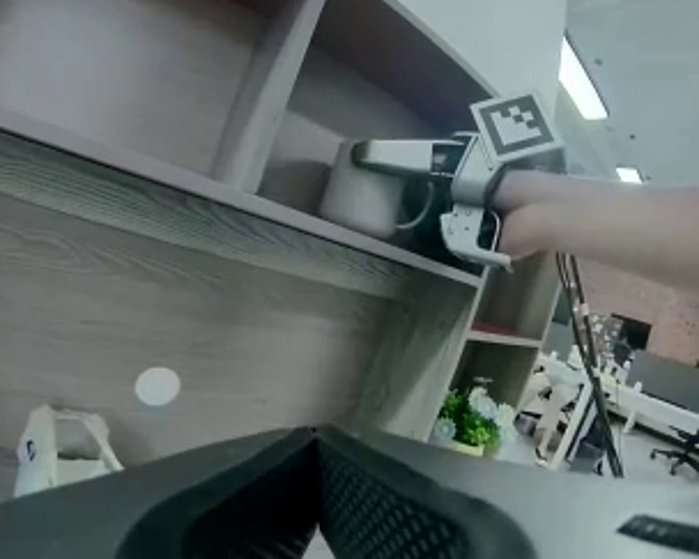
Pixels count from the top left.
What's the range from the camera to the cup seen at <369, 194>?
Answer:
0.348 metres.
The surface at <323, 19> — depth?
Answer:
0.299 metres.
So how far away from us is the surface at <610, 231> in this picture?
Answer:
0.245 metres.
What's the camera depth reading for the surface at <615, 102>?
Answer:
2.338 metres.
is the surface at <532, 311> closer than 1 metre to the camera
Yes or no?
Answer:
Yes.
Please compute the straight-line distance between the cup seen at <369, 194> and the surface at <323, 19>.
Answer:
0.191 metres.
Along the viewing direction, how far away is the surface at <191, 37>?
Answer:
0.287 metres.
